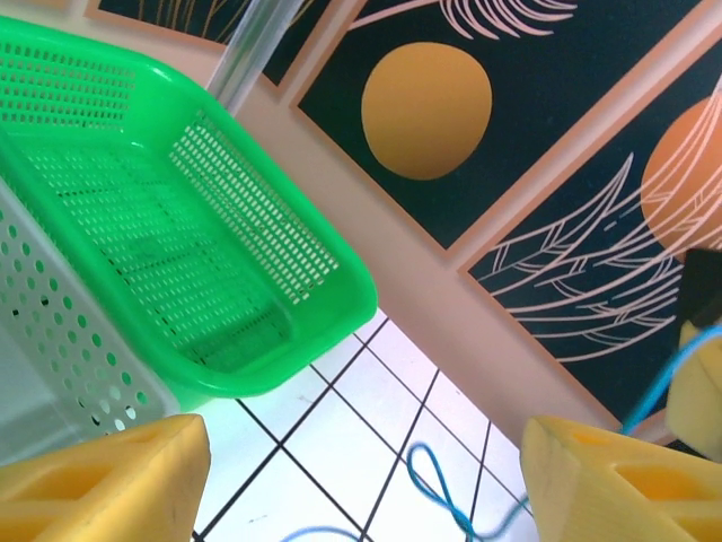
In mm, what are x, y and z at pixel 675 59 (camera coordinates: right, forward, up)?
(347, 484, 235)

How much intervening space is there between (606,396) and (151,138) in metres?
0.672

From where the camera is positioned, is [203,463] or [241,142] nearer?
[203,463]

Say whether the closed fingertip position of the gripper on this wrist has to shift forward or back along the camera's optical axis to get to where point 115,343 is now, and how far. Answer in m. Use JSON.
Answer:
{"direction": "forward", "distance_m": 0.157}

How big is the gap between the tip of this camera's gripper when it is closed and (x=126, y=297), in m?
0.210

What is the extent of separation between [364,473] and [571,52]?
0.518 m

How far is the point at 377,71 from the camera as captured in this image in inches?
23.96

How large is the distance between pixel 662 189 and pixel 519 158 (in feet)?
0.549

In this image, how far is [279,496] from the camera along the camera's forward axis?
34.1cm

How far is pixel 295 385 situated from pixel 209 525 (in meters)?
0.154

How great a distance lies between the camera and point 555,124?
0.546m

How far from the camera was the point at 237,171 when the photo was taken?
0.497 metres

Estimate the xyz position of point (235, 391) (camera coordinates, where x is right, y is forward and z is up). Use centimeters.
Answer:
(-7.3, 26.2, -6.9)

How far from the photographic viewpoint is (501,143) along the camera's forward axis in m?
0.575

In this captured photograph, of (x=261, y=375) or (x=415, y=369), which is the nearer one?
(x=261, y=375)

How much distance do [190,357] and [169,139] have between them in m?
0.282

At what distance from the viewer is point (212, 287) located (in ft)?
1.458

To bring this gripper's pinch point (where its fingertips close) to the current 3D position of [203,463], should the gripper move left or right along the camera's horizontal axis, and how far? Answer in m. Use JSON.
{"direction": "left", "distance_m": 0.034}

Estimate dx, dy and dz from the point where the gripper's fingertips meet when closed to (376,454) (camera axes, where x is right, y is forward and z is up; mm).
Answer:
(16, 343, -143)

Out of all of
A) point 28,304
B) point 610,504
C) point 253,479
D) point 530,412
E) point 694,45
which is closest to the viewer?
point 610,504

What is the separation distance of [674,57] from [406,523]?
1.835ft

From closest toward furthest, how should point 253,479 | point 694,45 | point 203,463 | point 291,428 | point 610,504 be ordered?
1. point 610,504
2. point 203,463
3. point 253,479
4. point 291,428
5. point 694,45

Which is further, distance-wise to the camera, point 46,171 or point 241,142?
point 241,142

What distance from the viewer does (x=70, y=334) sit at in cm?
26.6

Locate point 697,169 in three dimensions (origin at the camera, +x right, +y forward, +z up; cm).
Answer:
(38.7, 50.4, 11.8)

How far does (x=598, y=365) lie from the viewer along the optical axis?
23.65 inches

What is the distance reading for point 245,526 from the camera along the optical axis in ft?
1.016
